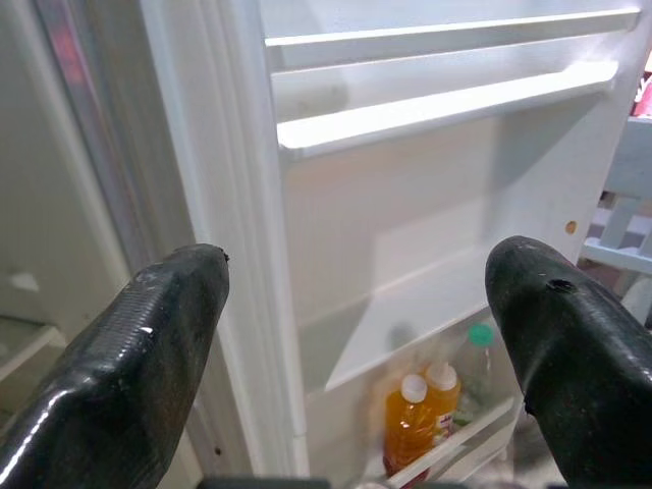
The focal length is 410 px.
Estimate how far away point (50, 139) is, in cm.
26.3
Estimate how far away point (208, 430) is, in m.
0.412
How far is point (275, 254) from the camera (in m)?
0.246
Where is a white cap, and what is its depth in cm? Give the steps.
Position in the image: (413, 386)
Opposite edges: (414, 375), (414, 402)
Apparent size = 402 - 375 = 27 px
Actual size ≈ 3.2 cm
Distance = focal length * actual size / apparent size = 410 * 3.2 / 27 = 48.6 cm
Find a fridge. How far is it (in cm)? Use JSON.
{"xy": [357, 147], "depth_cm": 23.0}
